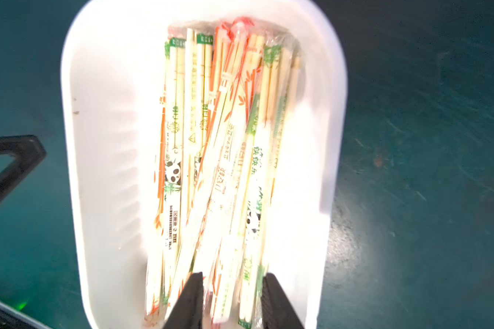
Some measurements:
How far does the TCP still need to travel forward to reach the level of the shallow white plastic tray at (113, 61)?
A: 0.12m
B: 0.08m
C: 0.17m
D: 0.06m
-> A
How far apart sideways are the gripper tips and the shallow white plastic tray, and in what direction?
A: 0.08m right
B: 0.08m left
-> B
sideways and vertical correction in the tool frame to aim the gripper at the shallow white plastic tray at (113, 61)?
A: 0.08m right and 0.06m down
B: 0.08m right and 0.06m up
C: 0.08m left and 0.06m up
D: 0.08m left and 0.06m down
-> C
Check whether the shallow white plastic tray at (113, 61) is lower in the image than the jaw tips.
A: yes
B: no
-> B
